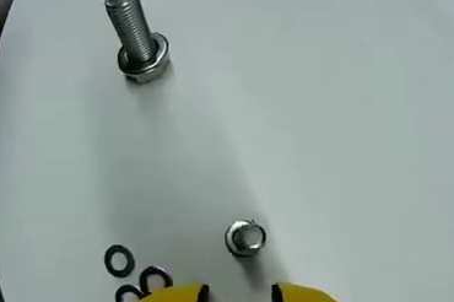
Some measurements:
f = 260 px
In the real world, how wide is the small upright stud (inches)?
0.9
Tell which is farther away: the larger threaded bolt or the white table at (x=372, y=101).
white table
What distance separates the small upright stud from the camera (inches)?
5.5
